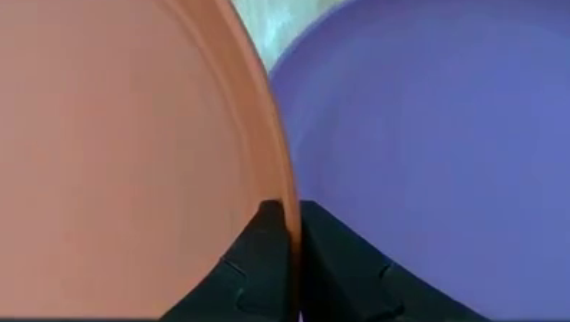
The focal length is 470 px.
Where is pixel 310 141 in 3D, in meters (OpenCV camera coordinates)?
(0.012, -0.009, 0.227)

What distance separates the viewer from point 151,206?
12.6 cm

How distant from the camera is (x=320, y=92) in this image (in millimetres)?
232

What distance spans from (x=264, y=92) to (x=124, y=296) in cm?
7.9

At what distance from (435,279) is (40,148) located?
0.530 ft

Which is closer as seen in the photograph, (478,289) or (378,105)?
(478,289)

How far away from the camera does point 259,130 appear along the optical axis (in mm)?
101

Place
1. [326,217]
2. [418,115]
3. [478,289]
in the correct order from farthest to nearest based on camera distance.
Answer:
1. [418,115]
2. [478,289]
3. [326,217]

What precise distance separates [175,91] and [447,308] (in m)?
0.083

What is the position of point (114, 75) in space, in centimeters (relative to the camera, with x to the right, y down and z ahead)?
(-4.7, -2.3, 12.4)

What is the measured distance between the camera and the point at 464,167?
0.211 metres

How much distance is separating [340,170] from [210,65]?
12.0 cm

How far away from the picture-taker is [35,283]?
0.464 ft

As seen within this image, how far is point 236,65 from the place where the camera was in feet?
0.329

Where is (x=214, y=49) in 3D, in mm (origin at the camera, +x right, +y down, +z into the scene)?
(-17, -26, 108)

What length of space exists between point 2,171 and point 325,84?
5.87 inches

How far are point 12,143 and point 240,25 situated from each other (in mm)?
91

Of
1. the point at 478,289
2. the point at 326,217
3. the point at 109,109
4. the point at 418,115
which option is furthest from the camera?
the point at 418,115

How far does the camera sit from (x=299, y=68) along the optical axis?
23.0 centimetres

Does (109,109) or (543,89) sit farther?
(543,89)

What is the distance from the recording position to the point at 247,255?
0.077 meters

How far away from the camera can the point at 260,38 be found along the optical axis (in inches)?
9.74

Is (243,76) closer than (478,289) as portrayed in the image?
Yes
